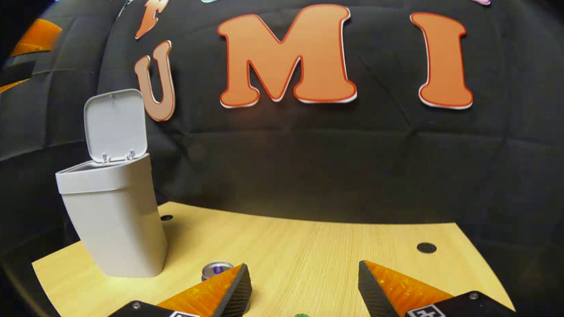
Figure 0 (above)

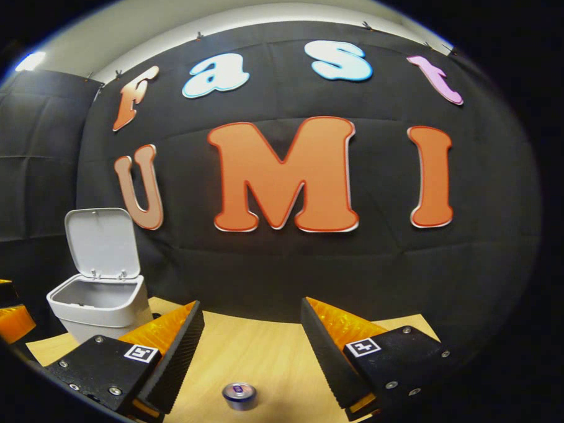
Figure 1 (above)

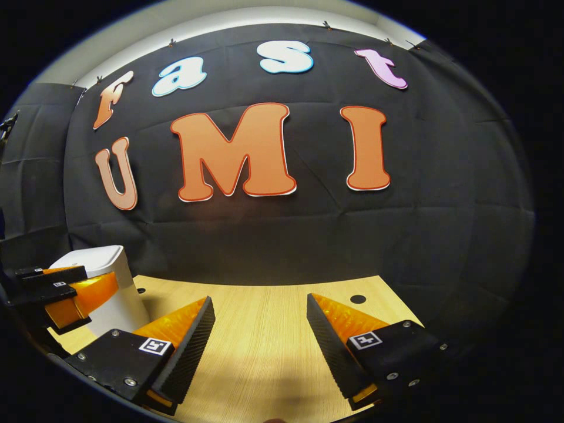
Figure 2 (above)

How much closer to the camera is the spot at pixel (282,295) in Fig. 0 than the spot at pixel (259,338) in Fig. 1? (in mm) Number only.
153
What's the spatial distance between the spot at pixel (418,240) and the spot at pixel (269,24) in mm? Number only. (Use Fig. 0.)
728
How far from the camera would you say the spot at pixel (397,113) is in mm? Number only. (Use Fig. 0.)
433
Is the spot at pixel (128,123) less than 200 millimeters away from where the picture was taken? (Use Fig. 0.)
no
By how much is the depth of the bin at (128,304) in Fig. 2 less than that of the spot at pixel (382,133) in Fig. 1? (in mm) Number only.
124
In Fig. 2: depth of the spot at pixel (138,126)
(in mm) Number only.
455
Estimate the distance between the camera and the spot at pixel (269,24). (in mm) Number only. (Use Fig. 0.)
456
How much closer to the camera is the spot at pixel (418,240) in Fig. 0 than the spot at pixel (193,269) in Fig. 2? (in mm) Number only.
177
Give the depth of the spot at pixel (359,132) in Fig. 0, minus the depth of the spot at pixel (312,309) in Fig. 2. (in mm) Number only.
350
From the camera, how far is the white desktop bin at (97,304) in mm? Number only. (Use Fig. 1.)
290
